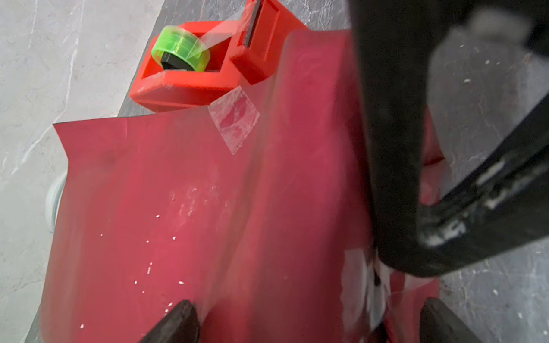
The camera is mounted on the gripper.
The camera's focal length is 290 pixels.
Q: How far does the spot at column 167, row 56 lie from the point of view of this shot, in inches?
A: approximately 8.3 inches
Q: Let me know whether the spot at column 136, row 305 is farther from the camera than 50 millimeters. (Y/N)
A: Y
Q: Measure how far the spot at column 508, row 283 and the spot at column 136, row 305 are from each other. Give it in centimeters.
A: approximately 14.8 centimeters
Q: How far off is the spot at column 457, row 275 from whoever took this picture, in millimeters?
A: approximately 114 millimeters
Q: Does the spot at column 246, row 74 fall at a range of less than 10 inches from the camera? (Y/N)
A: Y
